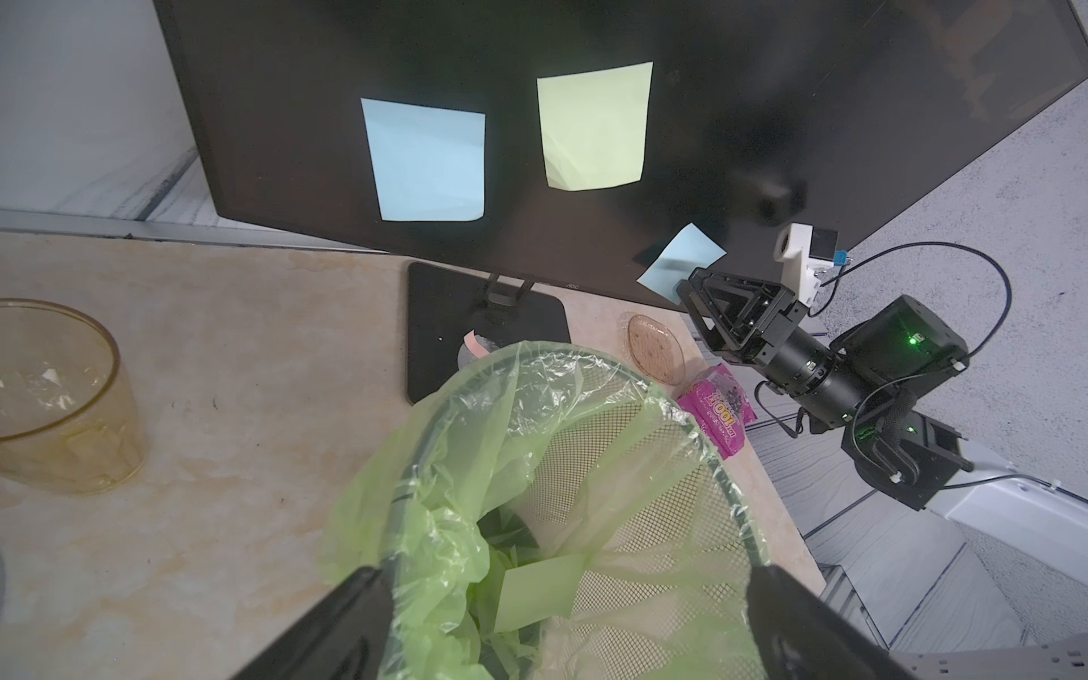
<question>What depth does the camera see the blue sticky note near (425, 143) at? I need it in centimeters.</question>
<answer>25.8 cm</answer>
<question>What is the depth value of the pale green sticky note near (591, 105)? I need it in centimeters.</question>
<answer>25.2 cm</answer>
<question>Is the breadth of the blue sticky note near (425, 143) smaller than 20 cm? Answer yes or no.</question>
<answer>yes</answer>
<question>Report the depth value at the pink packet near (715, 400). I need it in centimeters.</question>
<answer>68.3 cm</answer>
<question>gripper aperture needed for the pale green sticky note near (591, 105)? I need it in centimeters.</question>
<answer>7.4 cm</answer>
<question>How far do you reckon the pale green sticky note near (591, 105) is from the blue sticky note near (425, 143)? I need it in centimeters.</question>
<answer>11.4 cm</answer>
